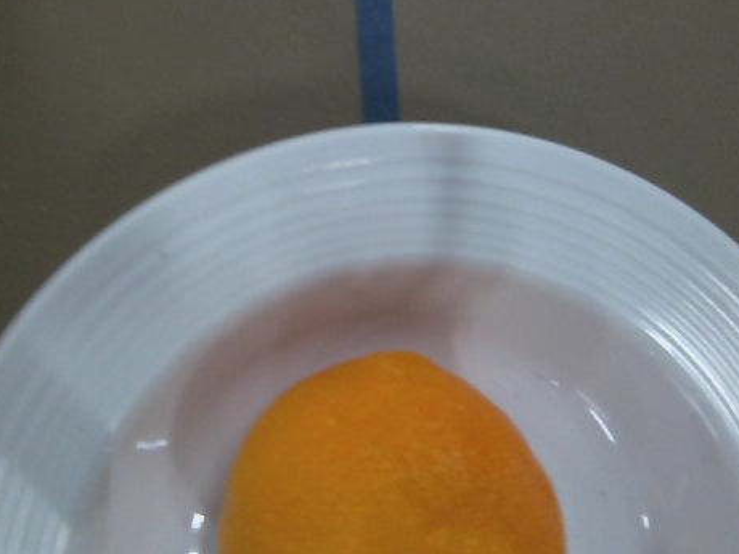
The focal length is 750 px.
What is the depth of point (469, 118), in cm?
19.7
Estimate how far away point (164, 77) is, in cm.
19.0
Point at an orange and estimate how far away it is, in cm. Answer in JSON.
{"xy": [381, 466], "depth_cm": 14.9}
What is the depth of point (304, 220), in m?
0.169
